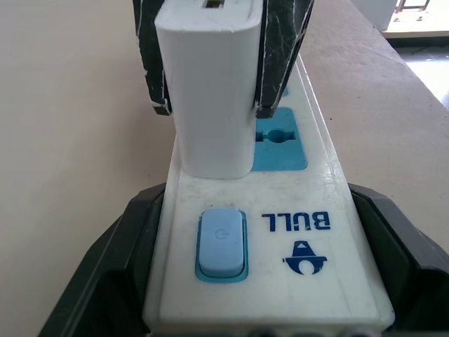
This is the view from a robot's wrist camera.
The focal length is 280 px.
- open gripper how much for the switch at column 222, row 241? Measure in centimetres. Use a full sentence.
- The switch at column 222, row 241 is approximately 1.2 cm in width.
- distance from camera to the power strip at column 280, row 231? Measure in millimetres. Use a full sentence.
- The range from the camera to the power strip at column 280, row 231 is 78 mm.
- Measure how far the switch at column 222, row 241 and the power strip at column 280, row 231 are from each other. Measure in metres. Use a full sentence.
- The Euclidean distance from the switch at column 222, row 241 to the power strip at column 280, row 231 measures 0.017 m.
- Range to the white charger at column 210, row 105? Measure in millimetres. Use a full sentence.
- The depth of the white charger at column 210, row 105 is 68 mm.
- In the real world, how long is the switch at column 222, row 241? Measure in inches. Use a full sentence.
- The estimate for the length of the switch at column 222, row 241 is 0.7 in.
